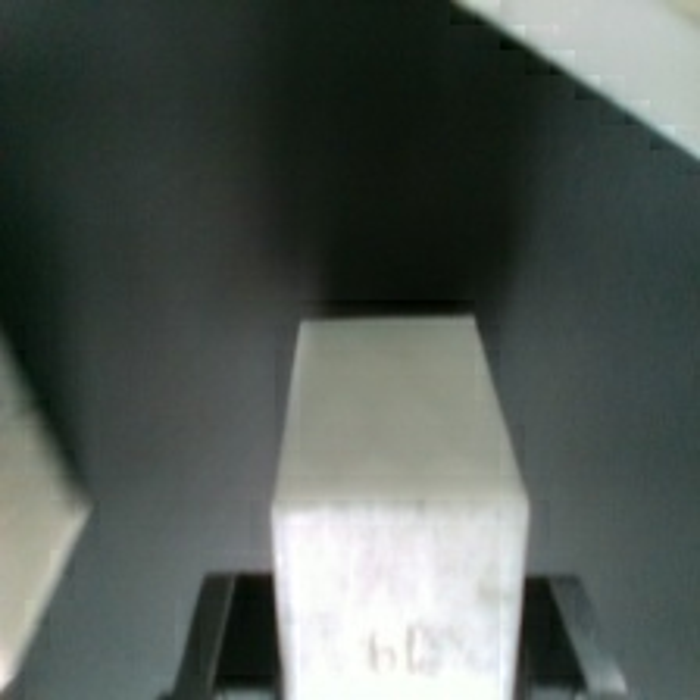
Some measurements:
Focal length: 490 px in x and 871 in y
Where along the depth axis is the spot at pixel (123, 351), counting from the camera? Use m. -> 0.10 metres
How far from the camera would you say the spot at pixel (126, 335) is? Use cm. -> 10 centimetres
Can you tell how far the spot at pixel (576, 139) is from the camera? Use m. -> 0.09 metres
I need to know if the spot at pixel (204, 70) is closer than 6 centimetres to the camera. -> no
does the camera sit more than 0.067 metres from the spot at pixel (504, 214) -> yes
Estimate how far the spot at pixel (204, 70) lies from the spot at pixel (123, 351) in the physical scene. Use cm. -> 4 centimetres
